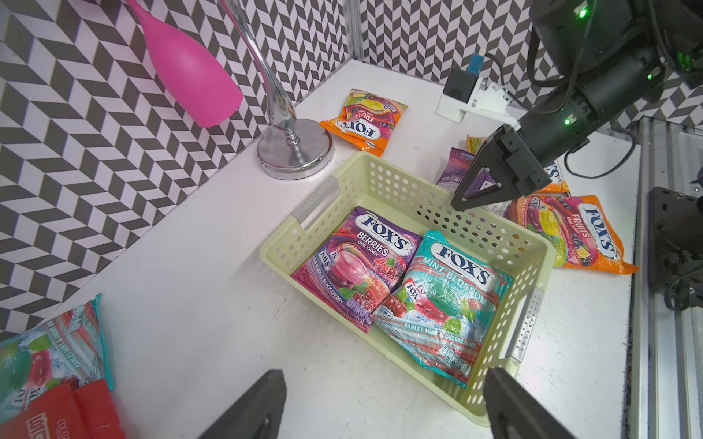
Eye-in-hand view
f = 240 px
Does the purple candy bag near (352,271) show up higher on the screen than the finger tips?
Yes.

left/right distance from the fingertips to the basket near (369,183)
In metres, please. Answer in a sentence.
I'd say 0.002 meters to the right.

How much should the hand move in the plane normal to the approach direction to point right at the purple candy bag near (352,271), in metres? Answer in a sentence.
Move the gripper 0.022 meters to the left and 0.111 meters down.

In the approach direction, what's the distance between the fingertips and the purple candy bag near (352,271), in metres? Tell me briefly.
Around 0.216 meters forward.

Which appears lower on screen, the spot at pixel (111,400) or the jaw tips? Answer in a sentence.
The spot at pixel (111,400) is lower in the image.

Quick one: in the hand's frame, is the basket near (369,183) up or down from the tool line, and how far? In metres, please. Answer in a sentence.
In the end effector's frame, the vertical correction needed to align with the basket near (369,183) is 0.033 meters down.

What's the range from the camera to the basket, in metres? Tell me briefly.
Looks like 0.418 meters.

